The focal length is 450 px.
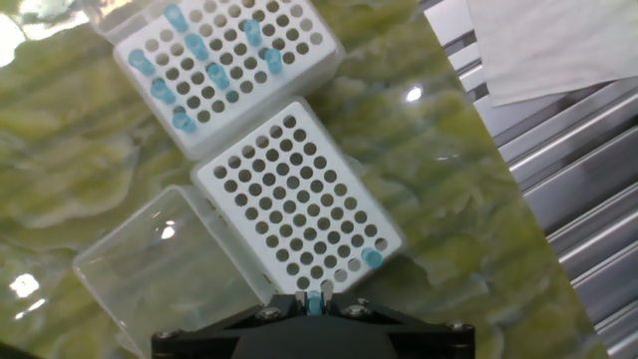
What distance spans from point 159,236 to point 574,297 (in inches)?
12.20

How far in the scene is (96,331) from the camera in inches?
12.39

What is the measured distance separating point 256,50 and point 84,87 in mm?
138

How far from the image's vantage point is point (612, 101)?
351 mm

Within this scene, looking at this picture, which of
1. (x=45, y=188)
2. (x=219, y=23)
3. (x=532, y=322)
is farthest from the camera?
(x=532, y=322)

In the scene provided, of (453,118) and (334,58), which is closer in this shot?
(334,58)

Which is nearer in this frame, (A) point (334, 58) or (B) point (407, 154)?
(A) point (334, 58)

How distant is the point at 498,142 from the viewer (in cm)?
34.3

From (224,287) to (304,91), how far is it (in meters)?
0.149

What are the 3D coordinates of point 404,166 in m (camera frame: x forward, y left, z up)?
(0.334, -0.061, 0.007)

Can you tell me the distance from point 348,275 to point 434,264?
9.5 cm

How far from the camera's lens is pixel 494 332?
33.4 centimetres

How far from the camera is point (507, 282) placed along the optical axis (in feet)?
1.104

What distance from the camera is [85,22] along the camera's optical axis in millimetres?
322

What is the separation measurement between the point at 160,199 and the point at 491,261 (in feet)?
0.807

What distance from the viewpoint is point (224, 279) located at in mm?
322

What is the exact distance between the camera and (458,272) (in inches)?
13.16

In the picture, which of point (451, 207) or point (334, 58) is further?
point (451, 207)

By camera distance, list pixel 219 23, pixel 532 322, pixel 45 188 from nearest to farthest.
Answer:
pixel 219 23 → pixel 45 188 → pixel 532 322

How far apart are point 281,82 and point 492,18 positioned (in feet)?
0.599

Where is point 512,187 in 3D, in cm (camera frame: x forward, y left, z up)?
(34.0, -14.4, -0.9)

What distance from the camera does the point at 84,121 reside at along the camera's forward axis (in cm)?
31.9

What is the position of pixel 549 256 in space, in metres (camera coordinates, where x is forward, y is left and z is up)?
(0.340, -0.171, -0.061)
